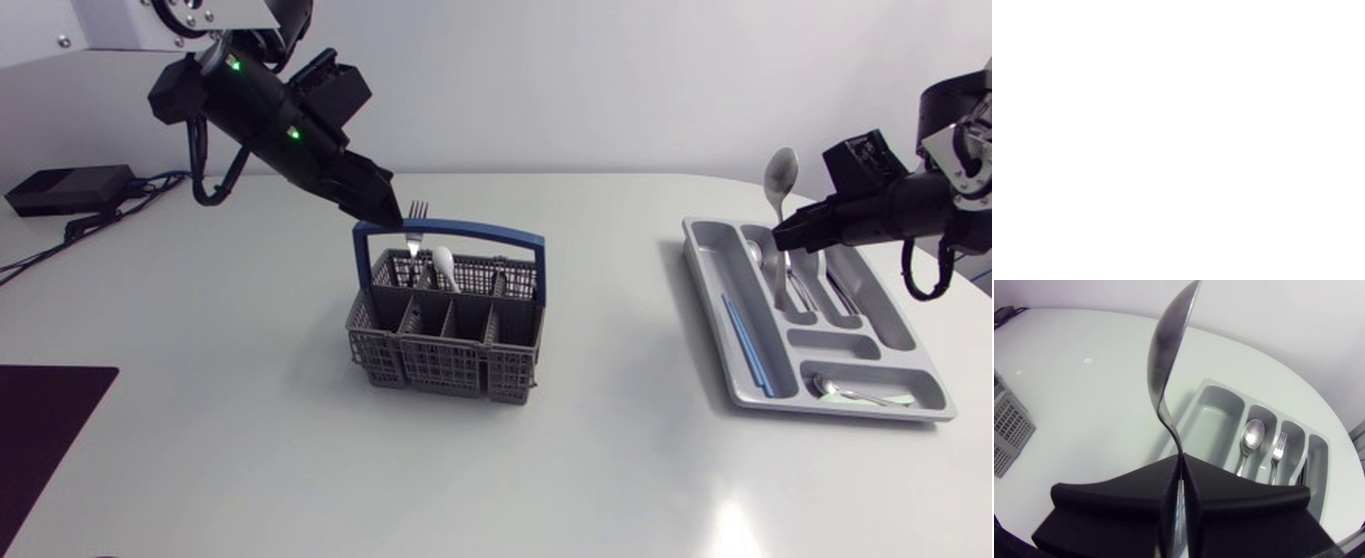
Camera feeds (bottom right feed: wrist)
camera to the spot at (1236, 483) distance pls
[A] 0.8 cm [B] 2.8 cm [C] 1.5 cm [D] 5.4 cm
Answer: [D]
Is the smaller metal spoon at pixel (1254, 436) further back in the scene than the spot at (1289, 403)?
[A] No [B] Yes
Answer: [A]
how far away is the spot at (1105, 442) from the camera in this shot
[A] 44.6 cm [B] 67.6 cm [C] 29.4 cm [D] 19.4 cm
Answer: [C]
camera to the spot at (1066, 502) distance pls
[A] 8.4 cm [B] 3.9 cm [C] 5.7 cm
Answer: [B]
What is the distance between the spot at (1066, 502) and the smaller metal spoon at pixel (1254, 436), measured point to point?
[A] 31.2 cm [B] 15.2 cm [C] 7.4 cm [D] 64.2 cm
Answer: [A]
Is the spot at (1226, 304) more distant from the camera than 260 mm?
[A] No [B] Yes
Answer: [B]
